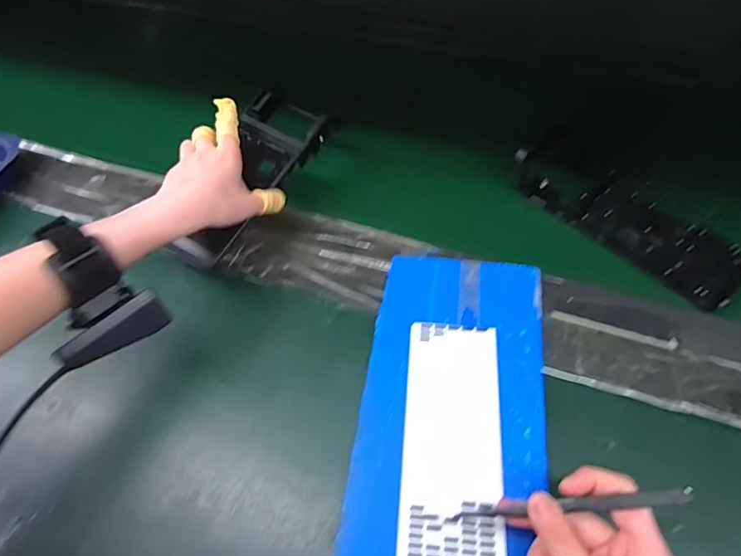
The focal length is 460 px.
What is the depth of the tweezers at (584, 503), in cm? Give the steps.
Opposite edges: (451, 516), (691, 495)
Actual span across the view ~ 13.9 cm
Apparent span = sqrt((691 - 451)**2 + (516 - 495)**2) = 241 px
Distance = focal length * actual span / apparent span = 460 * 13.9 / 241 = 26.5 cm
